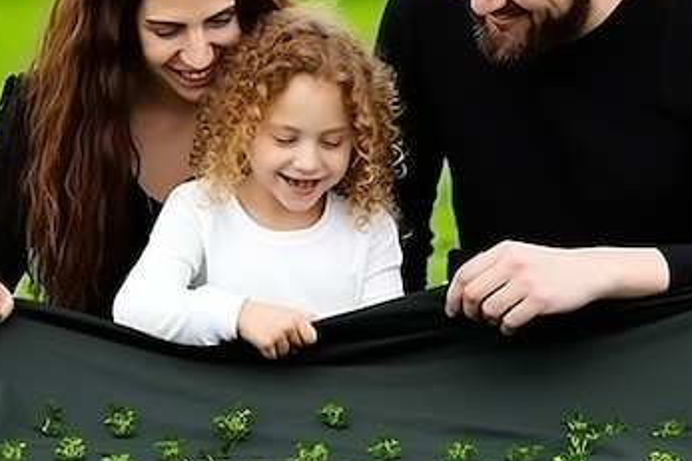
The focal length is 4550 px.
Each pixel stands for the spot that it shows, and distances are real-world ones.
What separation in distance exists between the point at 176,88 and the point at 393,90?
557 millimetres

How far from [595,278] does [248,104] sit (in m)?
1.17

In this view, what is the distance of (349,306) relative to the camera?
35.7 feet

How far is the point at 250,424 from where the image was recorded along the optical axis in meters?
9.71

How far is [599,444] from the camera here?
31.3 ft

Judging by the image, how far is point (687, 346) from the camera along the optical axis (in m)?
9.87

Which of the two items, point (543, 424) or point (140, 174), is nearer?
point (543, 424)

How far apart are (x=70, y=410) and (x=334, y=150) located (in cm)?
120

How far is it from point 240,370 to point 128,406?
0.91 feet

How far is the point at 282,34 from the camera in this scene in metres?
10.8

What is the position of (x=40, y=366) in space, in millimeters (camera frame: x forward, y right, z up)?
(9953, -668, -297)

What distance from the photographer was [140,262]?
10604 mm

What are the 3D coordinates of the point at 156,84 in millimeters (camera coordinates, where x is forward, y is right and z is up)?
(11558, -482, 370)

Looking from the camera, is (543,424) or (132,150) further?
(132,150)

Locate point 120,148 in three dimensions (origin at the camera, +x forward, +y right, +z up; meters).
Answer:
(11.36, -0.56, 0.20)

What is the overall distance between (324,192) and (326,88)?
0.35 m

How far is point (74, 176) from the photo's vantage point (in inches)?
439

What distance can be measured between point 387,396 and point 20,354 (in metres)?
0.81

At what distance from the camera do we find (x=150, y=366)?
393 inches

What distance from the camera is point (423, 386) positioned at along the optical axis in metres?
9.97
